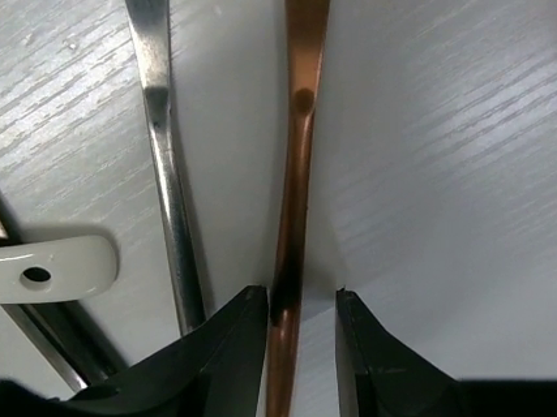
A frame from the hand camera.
Estimate depth: the point at (125, 143).

13.1 centimeters.

What is the distance between the point at (59, 245) and the point at (103, 377), measured point to point?

4.5 centimeters.

distance from camera to the point at (59, 245)?

13.5 centimeters.

